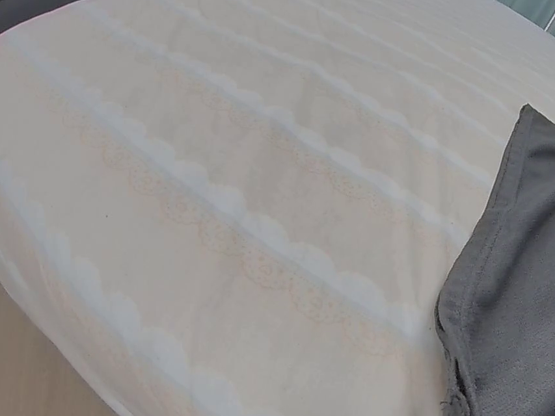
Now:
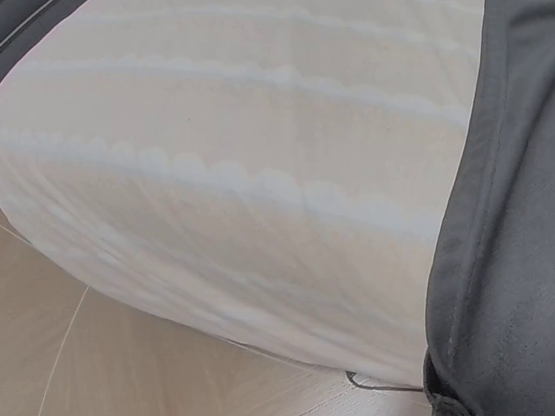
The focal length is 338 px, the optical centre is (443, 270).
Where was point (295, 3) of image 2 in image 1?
[285, 96]
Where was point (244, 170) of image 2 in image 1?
[138, 311]
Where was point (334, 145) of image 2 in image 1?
[245, 318]
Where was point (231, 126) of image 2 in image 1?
[144, 243]
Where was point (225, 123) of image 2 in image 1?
[139, 236]
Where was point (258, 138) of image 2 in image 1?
[166, 274]
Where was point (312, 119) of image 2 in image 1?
[233, 272]
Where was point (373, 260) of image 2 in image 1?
out of view
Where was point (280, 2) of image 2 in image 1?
[270, 89]
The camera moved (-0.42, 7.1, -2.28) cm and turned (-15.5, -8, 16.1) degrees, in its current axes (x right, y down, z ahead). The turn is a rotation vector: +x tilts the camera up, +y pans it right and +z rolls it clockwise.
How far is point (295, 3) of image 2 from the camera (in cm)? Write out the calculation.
Match in image 1: (285, 96)
Lens distortion: too large to triangulate
Depth by eye: about 22.4 cm
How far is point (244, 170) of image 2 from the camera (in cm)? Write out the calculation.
Match in image 1: (138, 311)
Lens distortion: too large to triangulate
Depth by eye: about 16.1 cm
